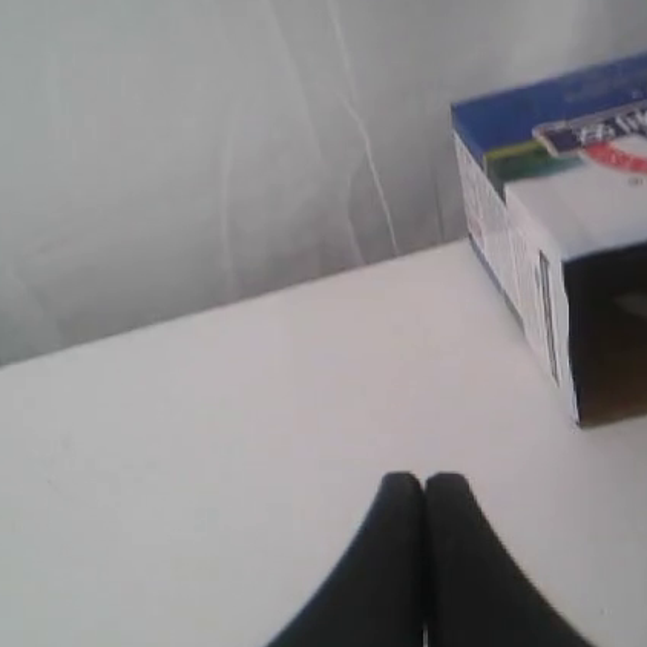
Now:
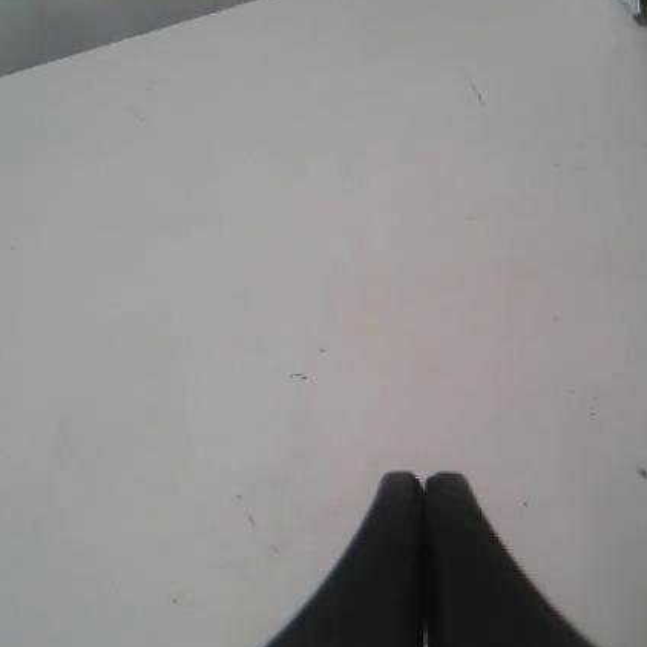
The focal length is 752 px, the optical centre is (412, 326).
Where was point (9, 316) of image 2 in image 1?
out of view
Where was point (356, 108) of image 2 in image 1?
[302, 507]
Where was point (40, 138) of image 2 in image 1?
out of view
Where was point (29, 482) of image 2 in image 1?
out of view
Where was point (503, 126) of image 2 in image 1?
hidden
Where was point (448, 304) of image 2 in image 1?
out of view
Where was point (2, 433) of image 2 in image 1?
out of view
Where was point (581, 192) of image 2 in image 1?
out of view
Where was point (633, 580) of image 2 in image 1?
out of view
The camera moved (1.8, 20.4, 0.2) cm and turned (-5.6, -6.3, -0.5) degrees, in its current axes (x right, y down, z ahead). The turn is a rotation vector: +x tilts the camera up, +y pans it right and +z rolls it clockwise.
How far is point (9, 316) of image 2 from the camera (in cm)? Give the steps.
Same point in image 1: out of view, so can't triangulate
Depth ≈ 40.4 cm
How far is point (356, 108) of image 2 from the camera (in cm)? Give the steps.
Same point in image 1: (302, 507)
Lens distortion: small
Without the rotation = (302, 507) rotated by (5.6, 6.3, 0.5) degrees = (386, 429)
Parallax in y = 429 - 108 = 321 px
Pixels from centre = 429 - 326 = 103 px
Depth = (focal length * move down - pixels from centre * move ahead) / parallax = (752 * 20.4 - 103 * 0.2) / 321 = (15340.8 - 20.6) / 321 = 15320.2 / 321 = 47.7 cm
